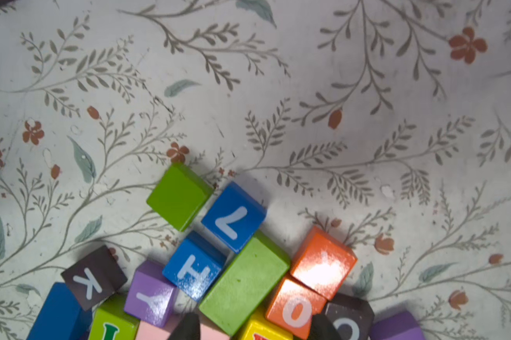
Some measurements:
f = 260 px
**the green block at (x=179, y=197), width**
2.9cm

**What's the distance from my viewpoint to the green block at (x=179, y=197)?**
16.1cm

